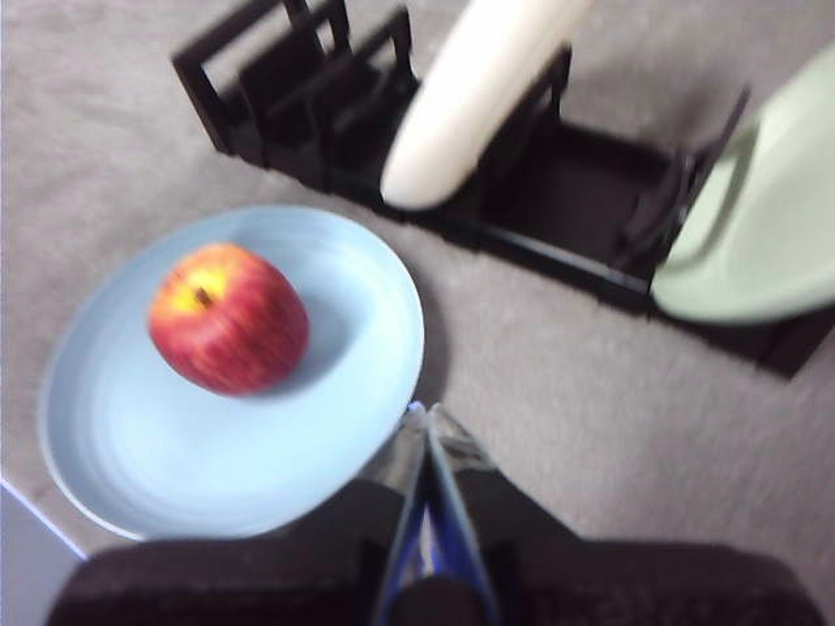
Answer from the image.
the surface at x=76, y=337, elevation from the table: 1.9 cm
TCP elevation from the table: 15.3 cm
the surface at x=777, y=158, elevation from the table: 3.6 cm
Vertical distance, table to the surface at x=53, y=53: 0.0 cm
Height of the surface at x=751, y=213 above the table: 2.6 cm
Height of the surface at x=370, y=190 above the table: 1.8 cm
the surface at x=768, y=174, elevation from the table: 3.1 cm
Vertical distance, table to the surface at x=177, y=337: 6.3 cm
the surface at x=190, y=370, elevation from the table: 5.1 cm
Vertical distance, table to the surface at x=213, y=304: 6.5 cm
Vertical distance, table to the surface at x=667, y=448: 0.0 cm
